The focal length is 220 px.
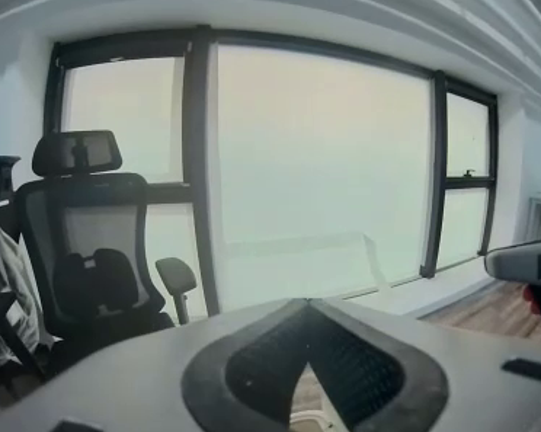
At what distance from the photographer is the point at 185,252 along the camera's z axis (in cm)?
125.3

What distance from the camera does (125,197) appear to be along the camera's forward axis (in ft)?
2.639

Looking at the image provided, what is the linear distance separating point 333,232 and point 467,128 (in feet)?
5.109

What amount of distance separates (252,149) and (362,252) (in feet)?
3.377

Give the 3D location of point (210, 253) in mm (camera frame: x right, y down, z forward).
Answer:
(-329, 207, 1198)

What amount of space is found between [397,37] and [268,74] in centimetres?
79.3

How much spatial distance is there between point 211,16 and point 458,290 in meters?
2.428

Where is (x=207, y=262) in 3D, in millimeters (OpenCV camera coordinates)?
(-348, 257, 1206)

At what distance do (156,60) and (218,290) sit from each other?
1348mm

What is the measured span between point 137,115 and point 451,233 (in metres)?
2.513

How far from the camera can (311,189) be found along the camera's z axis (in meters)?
1.299

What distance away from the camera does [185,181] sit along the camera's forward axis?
112.8cm

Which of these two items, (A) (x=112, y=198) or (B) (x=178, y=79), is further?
(B) (x=178, y=79)

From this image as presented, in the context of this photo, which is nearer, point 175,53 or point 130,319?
point 130,319

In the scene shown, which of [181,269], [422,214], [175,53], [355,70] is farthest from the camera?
[422,214]

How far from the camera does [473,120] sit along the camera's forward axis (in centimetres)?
135.3

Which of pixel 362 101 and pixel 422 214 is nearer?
pixel 362 101

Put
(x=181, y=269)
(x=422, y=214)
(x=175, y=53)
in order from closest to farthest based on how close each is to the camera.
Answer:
(x=181, y=269), (x=175, y=53), (x=422, y=214)

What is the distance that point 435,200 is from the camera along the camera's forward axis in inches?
55.58

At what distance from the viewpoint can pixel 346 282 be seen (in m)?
1.503

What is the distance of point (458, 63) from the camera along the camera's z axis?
37.96 inches

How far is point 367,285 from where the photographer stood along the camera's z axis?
1.542 m

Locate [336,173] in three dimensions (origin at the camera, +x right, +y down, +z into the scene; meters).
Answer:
(0.410, -0.260, 1.298)
